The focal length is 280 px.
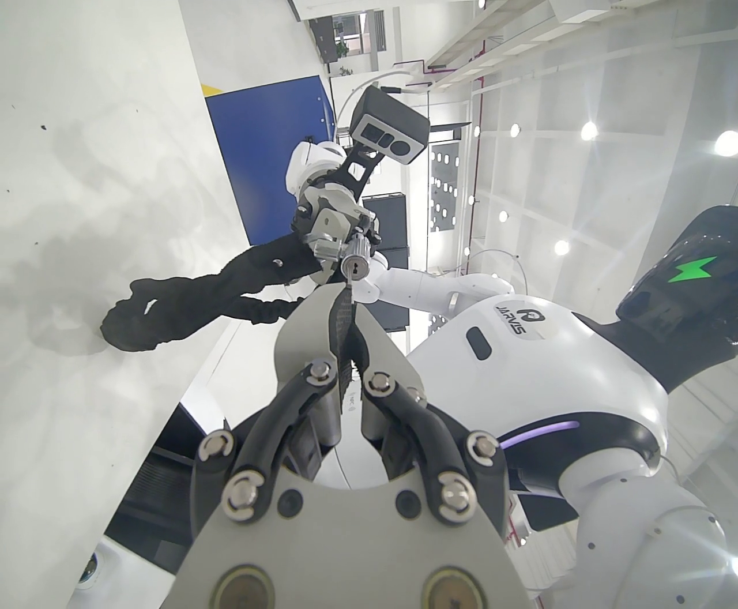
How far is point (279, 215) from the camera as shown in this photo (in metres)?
0.819

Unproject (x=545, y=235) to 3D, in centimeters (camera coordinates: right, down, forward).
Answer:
(343.7, -132.5, 479.3)

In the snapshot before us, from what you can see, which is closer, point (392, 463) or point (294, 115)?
point (392, 463)

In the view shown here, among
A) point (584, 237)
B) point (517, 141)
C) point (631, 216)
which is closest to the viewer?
point (631, 216)

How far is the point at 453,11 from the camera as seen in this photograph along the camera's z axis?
15.928 ft

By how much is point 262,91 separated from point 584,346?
88.1 centimetres

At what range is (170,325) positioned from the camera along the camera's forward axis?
0.250 metres

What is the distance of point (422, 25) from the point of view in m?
5.090

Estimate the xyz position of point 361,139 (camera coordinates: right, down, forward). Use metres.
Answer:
(0.007, -0.153, 0.245)

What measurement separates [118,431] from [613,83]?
5698mm

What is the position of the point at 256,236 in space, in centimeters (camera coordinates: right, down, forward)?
(-30.0, -22.4, 84.9)

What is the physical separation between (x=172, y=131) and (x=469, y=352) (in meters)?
0.557

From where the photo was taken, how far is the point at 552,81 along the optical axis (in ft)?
13.594

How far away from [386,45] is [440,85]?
1411mm

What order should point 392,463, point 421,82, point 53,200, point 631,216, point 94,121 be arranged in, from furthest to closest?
1. point 421,82
2. point 631,216
3. point 94,121
4. point 53,200
5. point 392,463

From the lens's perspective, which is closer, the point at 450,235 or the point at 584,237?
the point at 584,237

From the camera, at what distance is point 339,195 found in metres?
0.276

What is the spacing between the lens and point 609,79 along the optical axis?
3.286 m

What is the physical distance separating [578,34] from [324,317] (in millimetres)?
6104

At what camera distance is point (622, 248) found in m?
3.556

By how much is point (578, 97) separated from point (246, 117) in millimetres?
5430

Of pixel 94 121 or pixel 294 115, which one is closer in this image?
pixel 94 121

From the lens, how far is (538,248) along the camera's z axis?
5001mm
